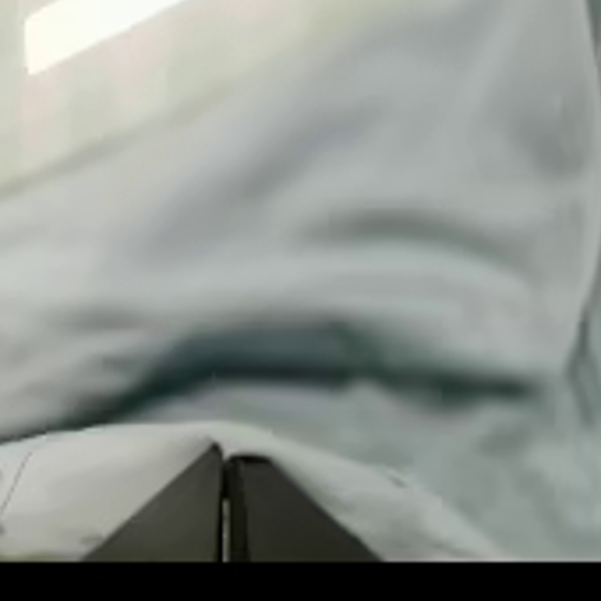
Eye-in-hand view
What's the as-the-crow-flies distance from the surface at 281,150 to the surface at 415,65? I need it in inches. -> 2.7 inches
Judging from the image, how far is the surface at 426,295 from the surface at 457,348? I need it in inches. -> 0.9 inches
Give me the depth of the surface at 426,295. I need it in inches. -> 12.7 inches
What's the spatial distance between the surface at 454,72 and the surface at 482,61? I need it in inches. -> 0.4 inches
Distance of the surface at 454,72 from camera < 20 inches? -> yes
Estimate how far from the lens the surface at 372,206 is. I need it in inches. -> 13.2 inches
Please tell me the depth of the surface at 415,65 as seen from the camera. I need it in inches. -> 12.9 inches
